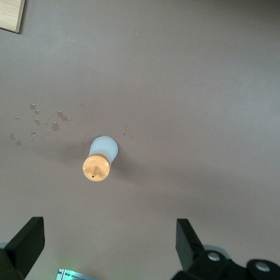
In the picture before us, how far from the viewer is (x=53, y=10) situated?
1.730 feet

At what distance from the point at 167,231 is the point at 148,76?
431mm

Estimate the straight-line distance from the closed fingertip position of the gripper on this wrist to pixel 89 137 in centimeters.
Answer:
44.4

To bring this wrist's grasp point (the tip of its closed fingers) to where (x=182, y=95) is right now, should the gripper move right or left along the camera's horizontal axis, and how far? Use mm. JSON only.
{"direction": "right", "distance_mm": 125}

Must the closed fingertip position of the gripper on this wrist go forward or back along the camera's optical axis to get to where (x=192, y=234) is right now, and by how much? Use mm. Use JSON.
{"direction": "back", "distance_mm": 36}

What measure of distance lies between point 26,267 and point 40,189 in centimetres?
54.0

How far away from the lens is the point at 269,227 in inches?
25.44

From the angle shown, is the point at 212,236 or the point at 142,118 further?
the point at 212,236

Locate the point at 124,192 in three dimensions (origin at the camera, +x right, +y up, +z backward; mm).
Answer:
(-43, -145, -618)

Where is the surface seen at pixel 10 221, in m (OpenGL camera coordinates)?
(-0.375, -0.236, -0.627)

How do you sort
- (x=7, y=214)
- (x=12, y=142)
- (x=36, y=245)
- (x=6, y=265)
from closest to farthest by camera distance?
(x=6, y=265) < (x=36, y=245) < (x=12, y=142) < (x=7, y=214)

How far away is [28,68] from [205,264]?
59.5 centimetres

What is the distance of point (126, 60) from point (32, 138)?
12.50 inches

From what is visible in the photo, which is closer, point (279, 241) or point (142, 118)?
point (142, 118)

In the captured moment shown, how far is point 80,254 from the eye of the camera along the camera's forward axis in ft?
2.140

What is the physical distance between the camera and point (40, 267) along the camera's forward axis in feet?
2.161

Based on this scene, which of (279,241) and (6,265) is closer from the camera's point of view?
(6,265)

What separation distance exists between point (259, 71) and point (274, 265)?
1.862 feet

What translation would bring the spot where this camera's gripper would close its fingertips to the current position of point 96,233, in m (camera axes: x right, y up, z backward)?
(-0.105, -0.207, -0.477)

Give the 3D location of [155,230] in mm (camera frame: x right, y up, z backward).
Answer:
(43, -258, -641)

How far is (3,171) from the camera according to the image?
59.9 cm

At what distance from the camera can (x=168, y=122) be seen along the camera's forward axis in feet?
1.918

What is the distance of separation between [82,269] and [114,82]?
552 mm

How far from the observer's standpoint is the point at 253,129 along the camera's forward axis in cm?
59.3

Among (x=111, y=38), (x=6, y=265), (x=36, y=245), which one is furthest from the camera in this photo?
(x=111, y=38)

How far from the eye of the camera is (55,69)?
0.553 meters

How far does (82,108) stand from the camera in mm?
572
